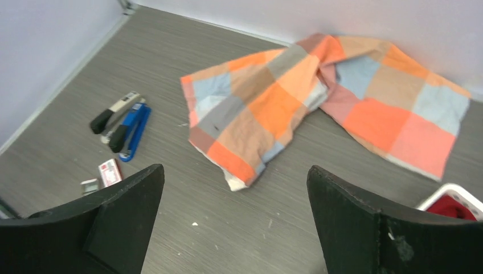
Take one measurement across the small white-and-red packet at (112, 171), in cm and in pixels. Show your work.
Physical span ~ 4.5 cm
Edges: (101, 175), (119, 169)
Span in pixels = sqrt((119 - 101)**2 + (175 - 169)**2) = 19 px
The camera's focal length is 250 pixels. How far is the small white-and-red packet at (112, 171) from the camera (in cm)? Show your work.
Depth = focal length * physical span / span in pixels = 250 * 4.5 / 19 = 59.2 cm
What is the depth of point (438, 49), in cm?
50.7
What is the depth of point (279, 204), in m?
0.497
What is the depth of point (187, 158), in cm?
57.2
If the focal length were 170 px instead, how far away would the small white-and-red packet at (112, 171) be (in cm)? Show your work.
Depth = focal length * physical span / span in pixels = 170 * 4.5 / 19 = 40.3 cm
